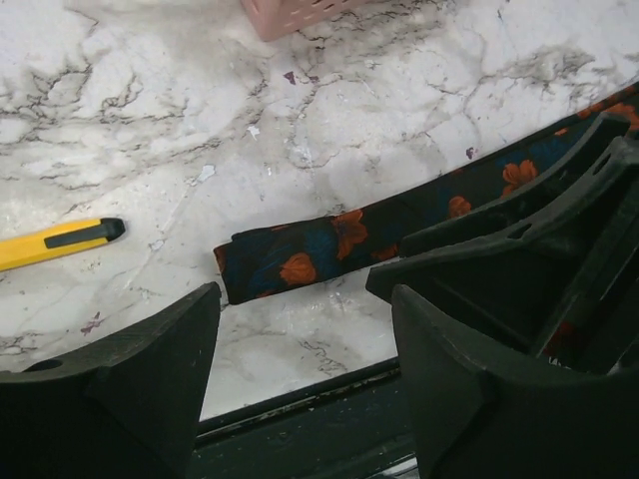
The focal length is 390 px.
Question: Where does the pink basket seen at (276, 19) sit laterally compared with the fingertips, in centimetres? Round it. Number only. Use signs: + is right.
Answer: -2

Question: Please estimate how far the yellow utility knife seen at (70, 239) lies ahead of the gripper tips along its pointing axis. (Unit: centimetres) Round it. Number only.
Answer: 6

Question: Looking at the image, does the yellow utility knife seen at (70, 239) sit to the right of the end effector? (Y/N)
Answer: N.

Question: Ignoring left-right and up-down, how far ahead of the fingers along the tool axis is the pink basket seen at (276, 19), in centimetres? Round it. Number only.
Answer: 17

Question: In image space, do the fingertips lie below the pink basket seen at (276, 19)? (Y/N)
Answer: Y.

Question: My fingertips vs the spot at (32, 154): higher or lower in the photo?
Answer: Lower.

